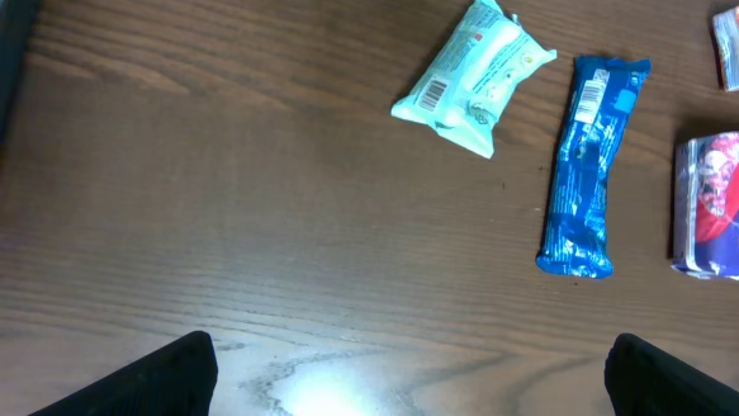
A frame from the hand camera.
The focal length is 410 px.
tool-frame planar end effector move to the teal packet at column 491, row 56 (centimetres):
right 6.3 and up 3.9
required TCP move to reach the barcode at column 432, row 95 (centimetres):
right 1.8, up 1.3 and forward 24.5
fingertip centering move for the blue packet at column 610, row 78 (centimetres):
right 16.8 and up 2.1
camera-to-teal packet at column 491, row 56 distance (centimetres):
31.6
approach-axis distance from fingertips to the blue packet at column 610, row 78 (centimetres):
28.6
